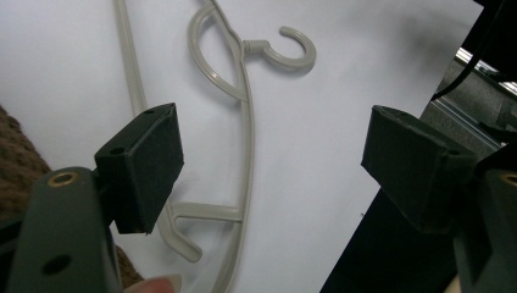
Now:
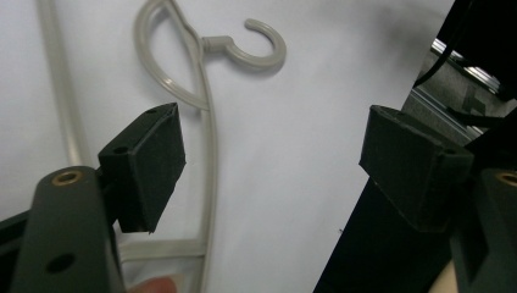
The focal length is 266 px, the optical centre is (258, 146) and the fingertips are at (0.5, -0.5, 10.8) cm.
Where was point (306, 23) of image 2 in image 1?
[335, 31]
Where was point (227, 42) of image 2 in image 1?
[264, 45]
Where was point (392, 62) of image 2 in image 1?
[415, 69]
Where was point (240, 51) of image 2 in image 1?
[276, 53]
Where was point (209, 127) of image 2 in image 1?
[248, 117]
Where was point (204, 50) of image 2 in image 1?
[245, 51]
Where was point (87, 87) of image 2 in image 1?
[147, 78]
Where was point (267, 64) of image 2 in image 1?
[299, 65]
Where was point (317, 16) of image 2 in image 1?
[346, 24]
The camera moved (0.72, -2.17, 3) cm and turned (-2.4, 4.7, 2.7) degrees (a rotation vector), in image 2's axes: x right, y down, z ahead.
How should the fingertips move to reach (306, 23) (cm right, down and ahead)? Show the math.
In image 1: (335, 31)
Lens distortion: small
Corrected for the turn = (335, 31) rotated by (2.4, -4.7, -2.7) degrees = (307, 17)
Shift in y = 17 - 23 = -6 px, too small to triangulate
Depth by eye ≈ 28.7 cm
Right of the camera = (x - centre x) * depth / focal length = (306 - 258) * 28.7 / 266 = 5.2 cm
Down from the camera = (y - centre y) * depth / focal length = (23 - 146) * 28.7 / 266 = -13.3 cm
Offset = (right, down, depth) - fingertips = (5.2, -13.3, 28.7) - (0.5, -0.5, 10.8) = (4.7, -12.8, 17.9) cm
Between the fingers? no
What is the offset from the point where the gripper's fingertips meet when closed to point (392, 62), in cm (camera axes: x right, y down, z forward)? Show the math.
In image 1: (415, 69)
Lens distortion: small
Corrected for the turn = (415, 69) rotated by (2.4, -4.7, -2.7) degrees = (385, 54)
Shift in y = 54 - 62 = -8 px, too small to triangulate
Depth by eye ≈ 29.9 cm
Right of the camera = (x - centre x) * depth / focal length = (392 - 258) * 29.9 / 266 = 15.1 cm
Down from the camera = (y - centre y) * depth / focal length = (62 - 146) * 29.9 / 266 = -9.4 cm
Offset = (right, down, depth) - fingertips = (15.1, -9.4, 29.9) - (0.5, -0.5, 10.8) = (14.6, -8.9, 19.1) cm
Between the fingers? no
